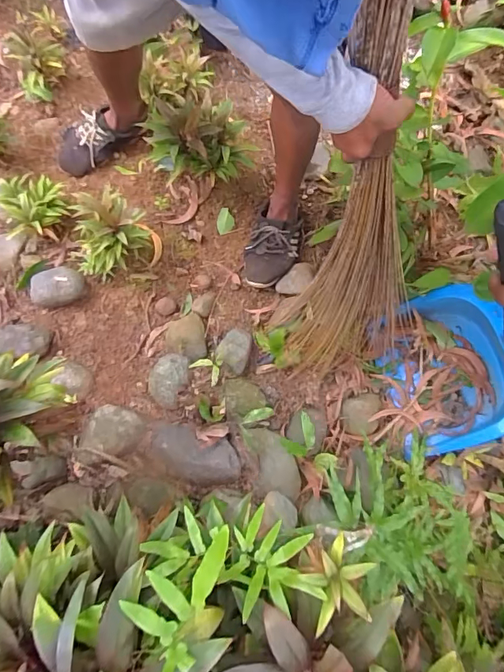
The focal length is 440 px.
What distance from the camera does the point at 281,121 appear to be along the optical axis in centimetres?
68.0

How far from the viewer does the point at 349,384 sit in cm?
93.4

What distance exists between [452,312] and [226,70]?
0.822 metres

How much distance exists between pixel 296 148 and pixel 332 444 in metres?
0.572

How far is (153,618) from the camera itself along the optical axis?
339 millimetres

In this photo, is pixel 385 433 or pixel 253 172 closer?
pixel 385 433

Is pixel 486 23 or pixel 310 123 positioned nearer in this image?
pixel 310 123

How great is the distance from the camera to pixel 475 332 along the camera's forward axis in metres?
0.865

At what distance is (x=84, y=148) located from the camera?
1.016 m

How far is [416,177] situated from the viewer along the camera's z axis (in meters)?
0.608

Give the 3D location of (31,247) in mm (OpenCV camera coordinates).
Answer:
(-468, -196, 976)

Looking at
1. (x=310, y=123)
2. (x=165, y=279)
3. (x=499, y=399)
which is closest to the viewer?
(x=310, y=123)

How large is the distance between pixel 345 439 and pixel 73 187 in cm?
83.1

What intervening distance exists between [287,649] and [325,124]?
45.3 centimetres

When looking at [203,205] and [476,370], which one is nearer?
[476,370]

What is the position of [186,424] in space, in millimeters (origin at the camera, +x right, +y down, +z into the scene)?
(-119, 161, 875)

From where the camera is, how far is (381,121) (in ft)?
1.366

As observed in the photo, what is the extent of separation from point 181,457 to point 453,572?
468 mm

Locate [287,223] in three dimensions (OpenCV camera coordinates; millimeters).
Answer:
(78, -250, 937)

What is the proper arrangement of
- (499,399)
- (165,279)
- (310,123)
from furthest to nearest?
1. (165,279)
2. (499,399)
3. (310,123)

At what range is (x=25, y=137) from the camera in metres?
1.081

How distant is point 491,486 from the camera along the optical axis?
900 millimetres

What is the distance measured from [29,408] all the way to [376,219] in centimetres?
48.2
